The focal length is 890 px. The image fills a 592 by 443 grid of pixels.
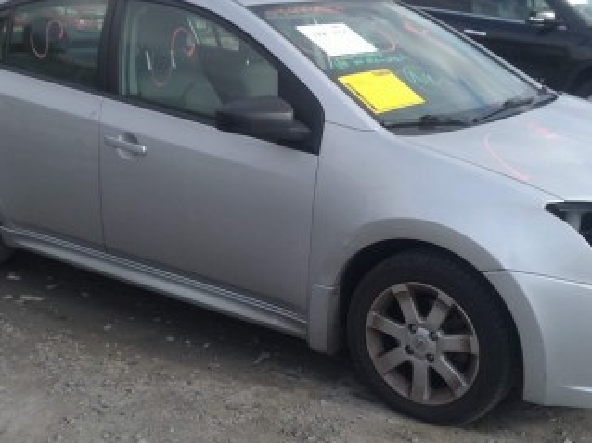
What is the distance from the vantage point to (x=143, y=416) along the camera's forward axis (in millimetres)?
3490

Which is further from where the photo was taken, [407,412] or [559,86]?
[559,86]

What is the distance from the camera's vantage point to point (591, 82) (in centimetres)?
845

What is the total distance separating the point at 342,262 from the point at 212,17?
49.1 inches

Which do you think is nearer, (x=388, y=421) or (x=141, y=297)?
(x=388, y=421)

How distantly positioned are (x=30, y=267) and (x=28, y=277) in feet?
0.50

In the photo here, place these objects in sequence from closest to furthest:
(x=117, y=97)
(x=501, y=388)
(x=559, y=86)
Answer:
1. (x=501, y=388)
2. (x=117, y=97)
3. (x=559, y=86)

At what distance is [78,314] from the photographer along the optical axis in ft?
14.9

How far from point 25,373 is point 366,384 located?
1.47m

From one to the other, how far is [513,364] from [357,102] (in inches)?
46.5

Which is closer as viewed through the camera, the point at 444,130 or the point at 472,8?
the point at 444,130

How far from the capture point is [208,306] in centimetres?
391

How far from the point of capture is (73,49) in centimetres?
434

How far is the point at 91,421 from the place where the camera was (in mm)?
3444

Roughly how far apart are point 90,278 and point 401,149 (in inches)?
93.5

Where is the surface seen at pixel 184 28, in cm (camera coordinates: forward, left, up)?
(398, 49, 85)

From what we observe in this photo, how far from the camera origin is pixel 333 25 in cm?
397

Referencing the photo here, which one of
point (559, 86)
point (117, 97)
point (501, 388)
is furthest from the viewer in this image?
point (559, 86)

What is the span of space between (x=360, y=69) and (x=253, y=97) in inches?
18.6

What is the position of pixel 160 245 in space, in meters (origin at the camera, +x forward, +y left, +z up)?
(4.01, 0.61, -0.11)

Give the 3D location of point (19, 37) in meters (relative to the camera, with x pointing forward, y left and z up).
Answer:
(4.59, 1.40, 0.93)

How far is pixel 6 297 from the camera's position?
4722 mm

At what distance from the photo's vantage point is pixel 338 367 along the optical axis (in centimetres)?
392
